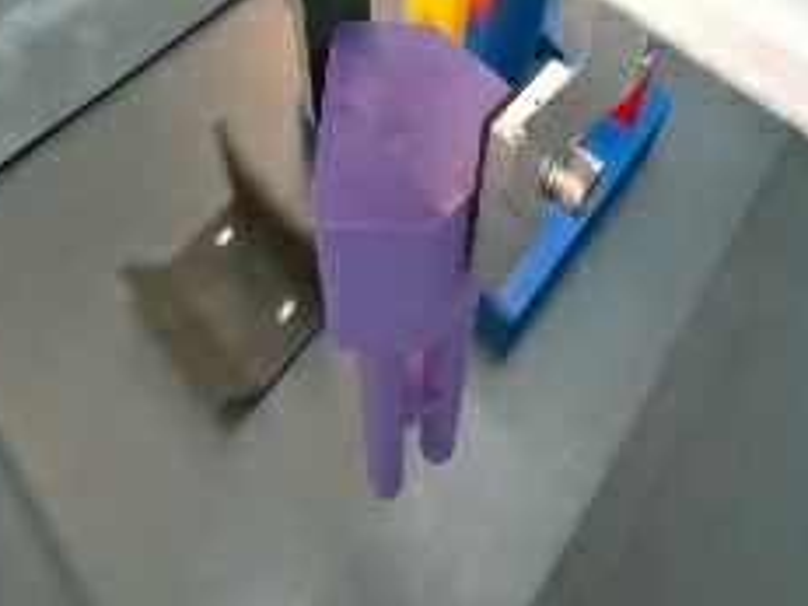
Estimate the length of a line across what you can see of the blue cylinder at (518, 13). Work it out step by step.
True span ≈ 3.2 cm
Edges: (495, 10), (540, 16)
Apparent span = √((540 − 495)² + (16 − 10)²) = 45 px
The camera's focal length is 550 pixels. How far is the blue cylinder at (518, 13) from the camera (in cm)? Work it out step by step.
Depth = focal length × true span ÷ apparent span = 550 × 3.2 ÷ 45 = 39.1 cm
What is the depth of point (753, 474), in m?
0.309
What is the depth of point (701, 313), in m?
0.424
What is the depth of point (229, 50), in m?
0.551
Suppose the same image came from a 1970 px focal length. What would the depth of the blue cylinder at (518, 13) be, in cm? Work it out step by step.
Depth = focal length × true span ÷ apparent span = 1970 × 3.2 ÷ 45 = 140.1 cm
